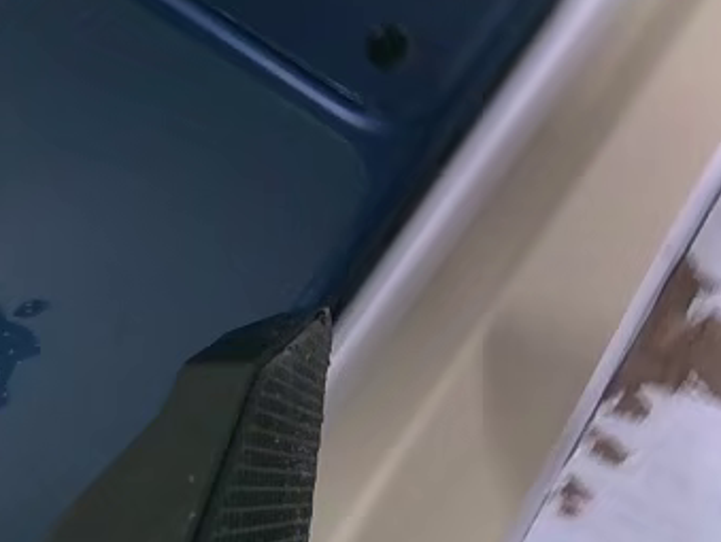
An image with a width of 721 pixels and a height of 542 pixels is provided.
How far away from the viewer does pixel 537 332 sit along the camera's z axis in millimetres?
133

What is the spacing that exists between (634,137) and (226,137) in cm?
6.5

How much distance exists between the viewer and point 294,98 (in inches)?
4.65

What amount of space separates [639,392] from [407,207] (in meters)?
0.050

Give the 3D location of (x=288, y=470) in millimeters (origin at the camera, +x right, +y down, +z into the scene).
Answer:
(-7, 19, 83)

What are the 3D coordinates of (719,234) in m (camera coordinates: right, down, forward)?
(0.060, -0.006, 0.133)

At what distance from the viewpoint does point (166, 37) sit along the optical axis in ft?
0.407

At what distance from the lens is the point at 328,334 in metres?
0.099

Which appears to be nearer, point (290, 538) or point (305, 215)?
point (290, 538)

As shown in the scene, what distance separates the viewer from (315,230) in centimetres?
11.5

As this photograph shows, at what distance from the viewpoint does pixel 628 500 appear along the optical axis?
0.128 metres

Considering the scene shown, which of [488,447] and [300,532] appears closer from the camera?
[300,532]

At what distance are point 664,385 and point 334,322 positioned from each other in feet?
0.184

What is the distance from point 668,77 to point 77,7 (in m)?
0.093

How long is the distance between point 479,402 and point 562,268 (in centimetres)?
2.5

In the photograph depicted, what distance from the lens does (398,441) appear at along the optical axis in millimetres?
134

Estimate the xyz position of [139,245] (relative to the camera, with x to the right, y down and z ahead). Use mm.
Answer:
(-30, -3, 119)

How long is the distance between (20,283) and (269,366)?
0.058 m

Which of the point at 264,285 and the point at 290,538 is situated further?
the point at 264,285

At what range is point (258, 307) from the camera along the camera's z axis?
0.375ft

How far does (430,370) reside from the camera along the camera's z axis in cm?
13.5
